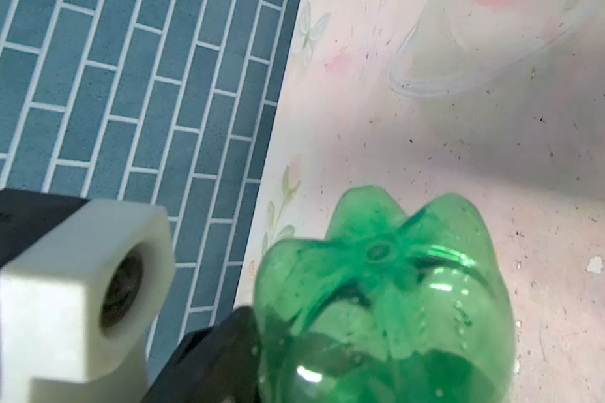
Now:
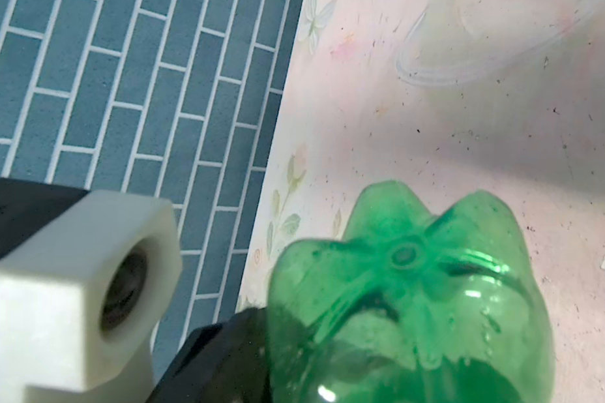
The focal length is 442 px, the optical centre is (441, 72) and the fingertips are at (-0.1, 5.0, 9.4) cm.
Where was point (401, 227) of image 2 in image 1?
[376, 227]
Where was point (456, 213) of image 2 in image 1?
[426, 213]
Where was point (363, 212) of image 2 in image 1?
[343, 214]
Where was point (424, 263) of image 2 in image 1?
[395, 257]
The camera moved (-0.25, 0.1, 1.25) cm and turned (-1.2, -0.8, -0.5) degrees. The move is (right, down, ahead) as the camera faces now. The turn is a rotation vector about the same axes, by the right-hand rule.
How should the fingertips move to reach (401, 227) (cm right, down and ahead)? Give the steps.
Same point in image 1: (376, 227)
Lens distortion: small, but non-square pixels can throw off triangulation
Depth by eye ≈ 9.9 cm
Right of the camera ≈ -0.9 cm
Down from the camera ≈ 3.2 cm
Offset = (right, down, depth) − fingertips = (-0.9, 3.2, 9.9) − (-0.1, 5.0, 9.4) = (-0.8, -1.8, 0.5) cm
Is that point where the fingertips would close? maybe
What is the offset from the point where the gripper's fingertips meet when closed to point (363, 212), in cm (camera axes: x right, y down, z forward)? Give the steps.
Same point in image 1: (343, 214)
Lens distortion: small, but non-square pixels can throw off triangulation
Depth by eye ≈ 10.5 cm
Right of the camera ≈ -1.9 cm
Down from the camera ≈ 3.1 cm
Offset = (right, down, depth) − fingertips = (-1.9, 3.1, 10.5) − (-0.1, 5.0, 9.4) = (-1.8, -1.9, 1.1) cm
Is that point where the fingertips would close? no
